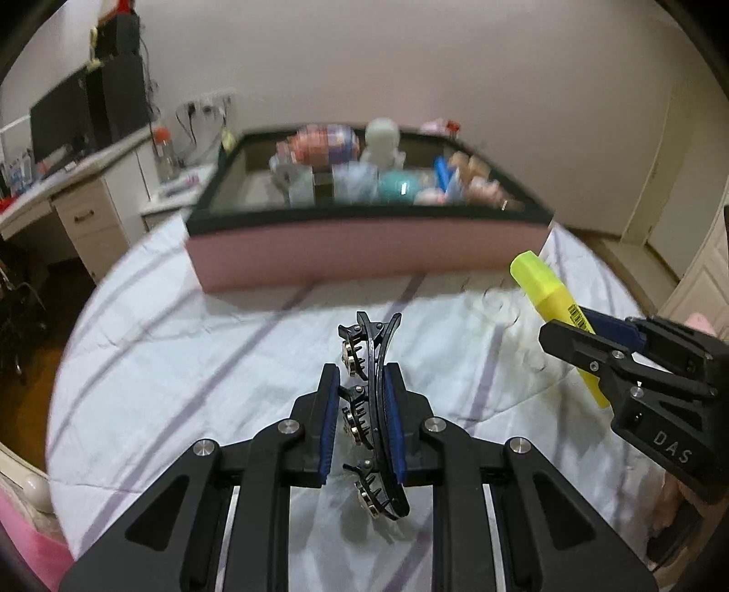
Query: the surface at (152, 227) or the surface at (322, 134) nearer to camera
Options: the surface at (322, 134) | the surface at (152, 227)
Result: the surface at (322, 134)
Query: So which is further, the surface at (176, 435) or the surface at (223, 482)?
Options: the surface at (223, 482) | the surface at (176, 435)
Result: the surface at (176, 435)
Query: Work out how far the surface at (374, 480) is from the camera's viewpoint.
Options: 4.7 cm | 9.4 cm
Result: 9.4 cm
Query: camera distance: the surface at (182, 400) less than the surface at (459, 181)?
Options: No | Yes
Result: Yes
Query: How far is the surface at (182, 400) away from the surface at (459, 181)?
Options: 10.9 cm | 22.3 cm
Result: 22.3 cm
Query: So how far is the surface at (176, 435) from the surface at (223, 482)?
Options: 3.8 cm | 24.6 cm | 13.2 cm | 7.1 cm
Result: 7.1 cm
